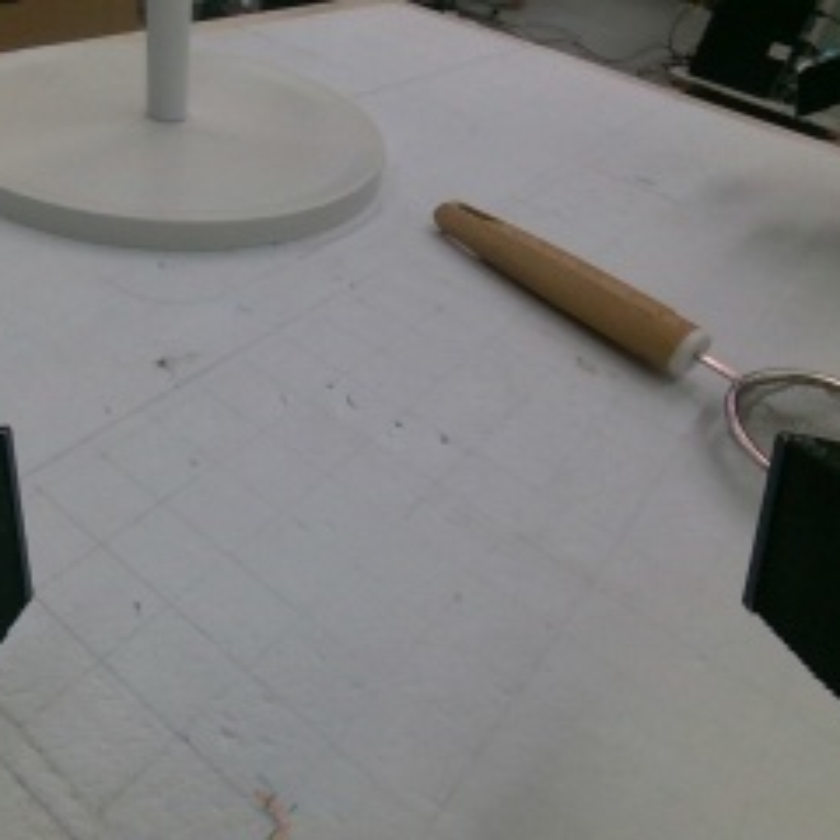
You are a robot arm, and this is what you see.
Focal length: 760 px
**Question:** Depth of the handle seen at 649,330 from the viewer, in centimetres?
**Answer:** About 26.8 centimetres.

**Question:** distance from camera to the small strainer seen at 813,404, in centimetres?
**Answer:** Close to 27.9 centimetres.

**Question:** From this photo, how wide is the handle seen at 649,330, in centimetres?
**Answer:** I'd estimate 2.1 centimetres.

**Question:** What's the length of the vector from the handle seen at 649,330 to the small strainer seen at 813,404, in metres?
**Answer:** It's about 0.072 metres.

